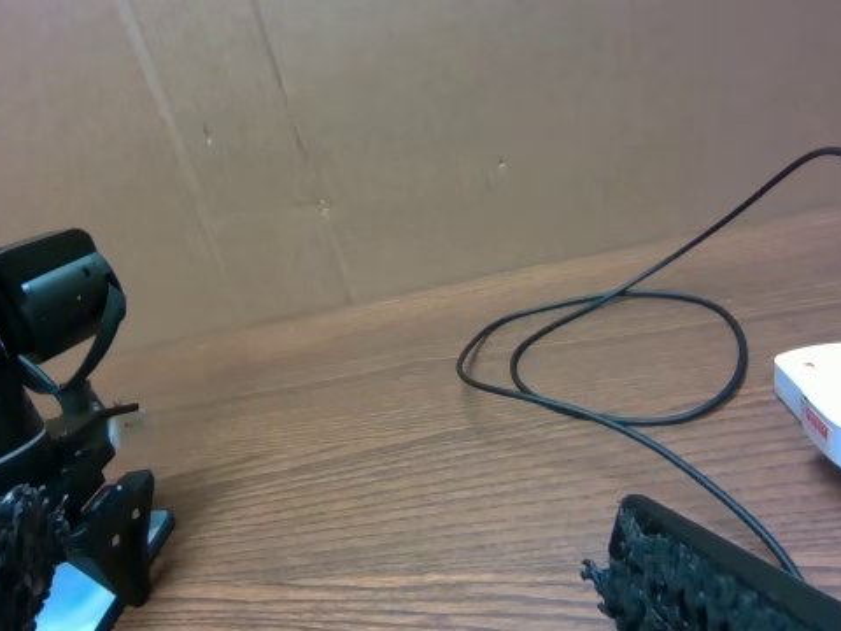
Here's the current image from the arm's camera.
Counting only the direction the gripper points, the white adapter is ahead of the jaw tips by 18.3 cm.
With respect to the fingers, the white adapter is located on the right.
